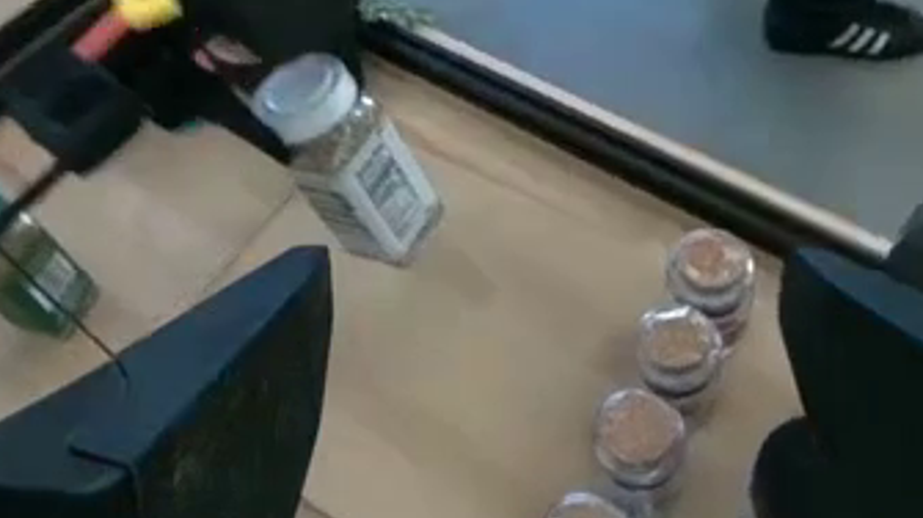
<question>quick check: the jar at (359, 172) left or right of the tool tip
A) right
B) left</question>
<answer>B</answer>
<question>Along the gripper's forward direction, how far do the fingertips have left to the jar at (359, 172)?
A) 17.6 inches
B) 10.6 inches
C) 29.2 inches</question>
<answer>B</answer>
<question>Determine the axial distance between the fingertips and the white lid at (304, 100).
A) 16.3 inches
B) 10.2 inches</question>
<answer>B</answer>
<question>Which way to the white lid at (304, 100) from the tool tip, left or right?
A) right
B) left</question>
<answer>B</answer>
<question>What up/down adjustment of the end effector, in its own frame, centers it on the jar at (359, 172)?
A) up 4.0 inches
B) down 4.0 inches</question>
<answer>B</answer>
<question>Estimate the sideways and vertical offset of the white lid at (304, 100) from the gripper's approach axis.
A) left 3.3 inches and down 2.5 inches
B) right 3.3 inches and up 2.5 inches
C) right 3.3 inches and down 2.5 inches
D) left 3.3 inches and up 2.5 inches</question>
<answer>A</answer>
